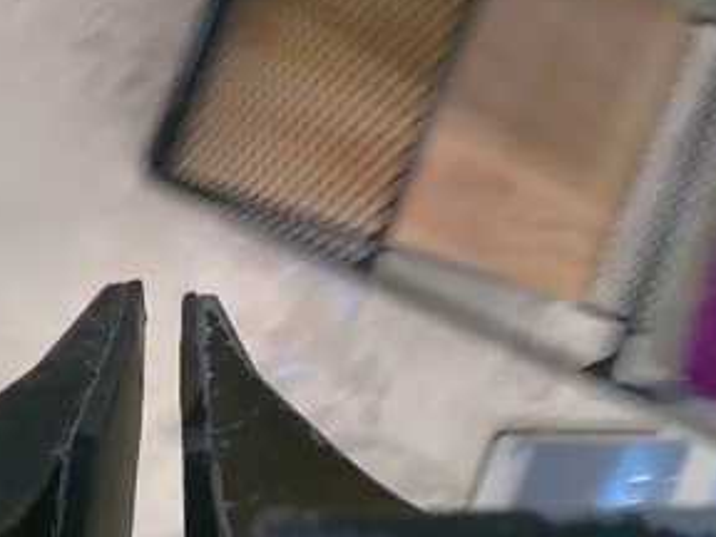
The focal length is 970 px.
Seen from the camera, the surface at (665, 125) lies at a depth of 51.1cm.
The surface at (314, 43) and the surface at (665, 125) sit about 26.1cm from each other.
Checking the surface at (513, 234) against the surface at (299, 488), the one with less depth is the surface at (299, 488).
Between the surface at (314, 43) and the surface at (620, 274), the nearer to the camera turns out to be the surface at (314, 43).
